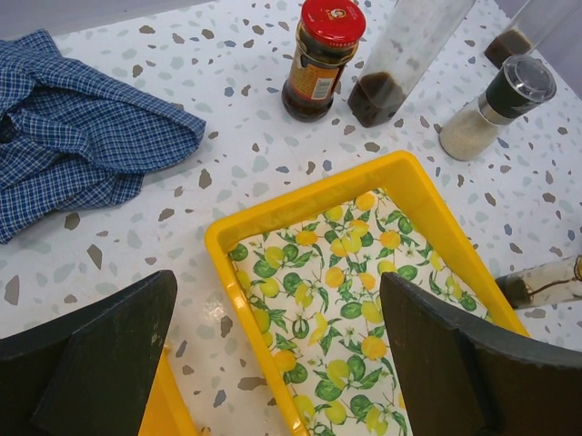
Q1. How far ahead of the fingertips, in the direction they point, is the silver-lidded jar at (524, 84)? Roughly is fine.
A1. 27 centimeters

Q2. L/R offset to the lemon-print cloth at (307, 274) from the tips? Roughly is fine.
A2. right 2 centimeters

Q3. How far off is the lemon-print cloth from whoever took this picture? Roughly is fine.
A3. 36 centimeters

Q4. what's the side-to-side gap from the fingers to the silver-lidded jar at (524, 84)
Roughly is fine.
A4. right 25 centimeters

